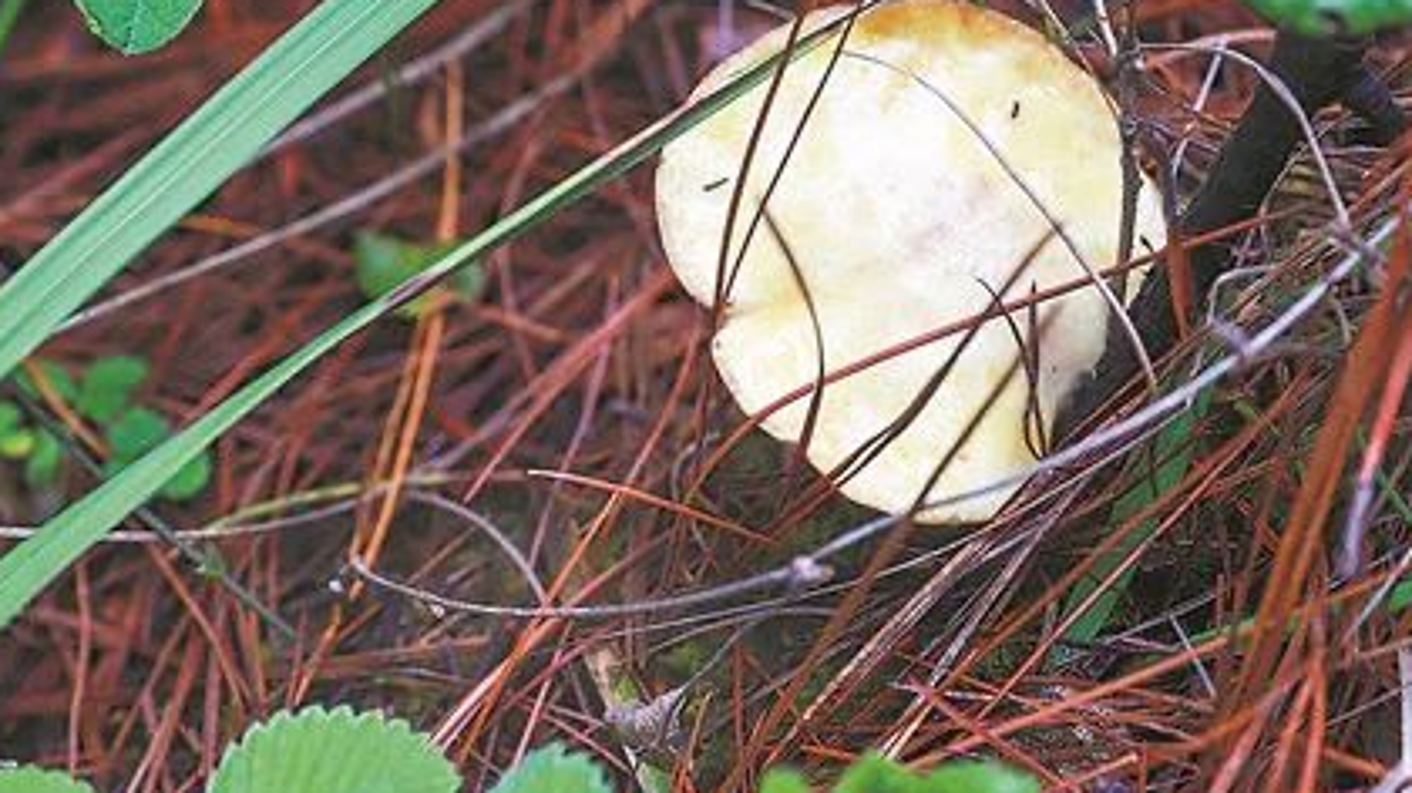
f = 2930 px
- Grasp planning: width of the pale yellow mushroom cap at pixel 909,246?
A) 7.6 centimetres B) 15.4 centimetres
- A
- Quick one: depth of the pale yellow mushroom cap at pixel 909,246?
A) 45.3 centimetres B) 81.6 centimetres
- A
